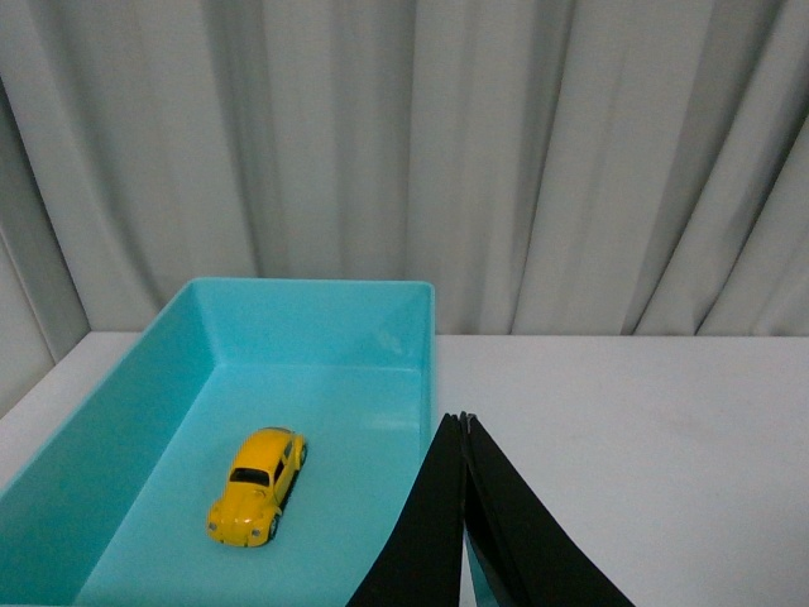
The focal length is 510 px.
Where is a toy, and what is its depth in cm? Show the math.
Location: (243, 519)
Endpoints: (233, 544), (281, 427)
Span in pixels = √((281 - 233)² + (544 - 427)²) = 126 px
True span ≈ 9.1 cm
Depth = focal length × true span / span in pixels = 510 × 9.1 / 126 = 36.8 cm
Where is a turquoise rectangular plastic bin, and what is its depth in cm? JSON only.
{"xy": [326, 359], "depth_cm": 53.5}
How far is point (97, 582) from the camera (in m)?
0.33
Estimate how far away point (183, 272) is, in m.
0.55
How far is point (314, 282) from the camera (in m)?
0.49
